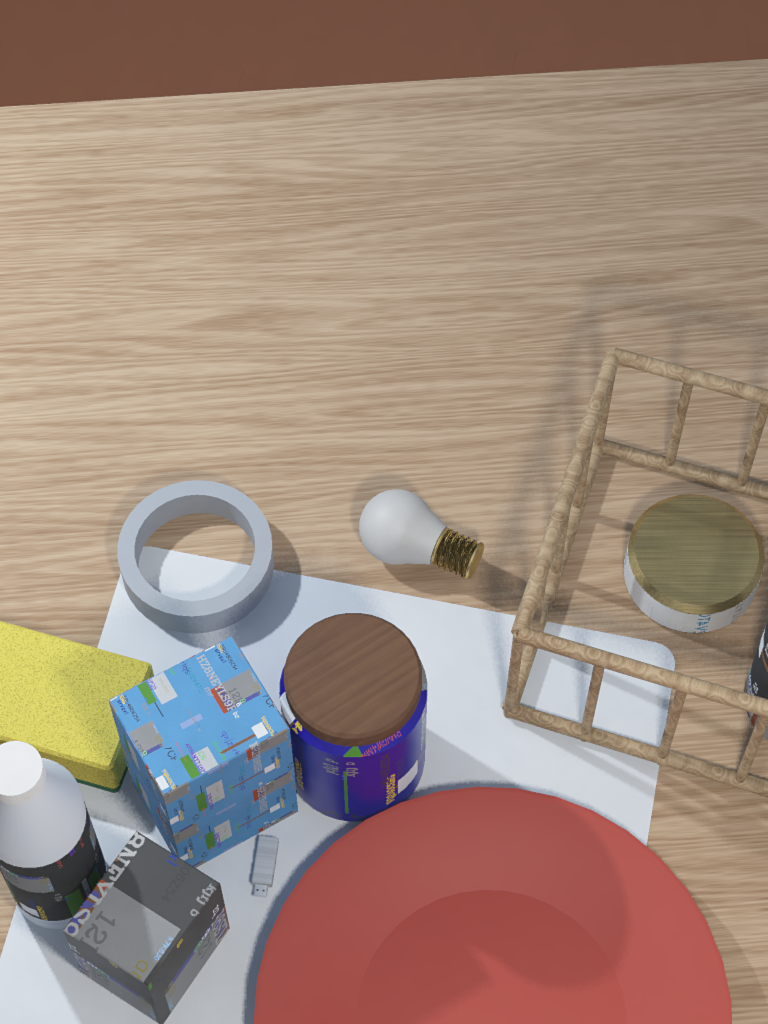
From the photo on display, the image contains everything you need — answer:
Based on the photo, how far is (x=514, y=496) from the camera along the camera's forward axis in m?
1.326

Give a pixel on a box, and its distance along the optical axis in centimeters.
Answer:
(207, 752), 110.2 centimeters

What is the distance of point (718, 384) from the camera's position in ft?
4.035

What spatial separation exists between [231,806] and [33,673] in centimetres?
15.7

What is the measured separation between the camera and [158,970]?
3.577 feet

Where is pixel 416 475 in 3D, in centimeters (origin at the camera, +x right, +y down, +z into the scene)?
(2.1, -2.4, 133.3)

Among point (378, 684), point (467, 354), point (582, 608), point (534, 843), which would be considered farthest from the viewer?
point (467, 354)

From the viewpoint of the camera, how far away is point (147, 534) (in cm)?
130.5

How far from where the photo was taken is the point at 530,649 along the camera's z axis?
1.259 metres

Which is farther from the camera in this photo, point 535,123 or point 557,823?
point 535,123

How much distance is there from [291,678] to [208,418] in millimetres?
286

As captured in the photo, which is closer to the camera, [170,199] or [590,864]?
[590,864]

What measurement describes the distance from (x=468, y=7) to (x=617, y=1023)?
1729 millimetres

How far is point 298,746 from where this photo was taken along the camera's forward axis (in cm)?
114.5

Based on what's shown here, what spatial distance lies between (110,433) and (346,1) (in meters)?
1.405

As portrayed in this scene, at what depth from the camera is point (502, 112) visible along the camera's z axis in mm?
1484

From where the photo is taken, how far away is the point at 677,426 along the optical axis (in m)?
1.282

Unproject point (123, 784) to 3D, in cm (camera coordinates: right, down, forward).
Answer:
(-15.7, 16.4, 122.7)
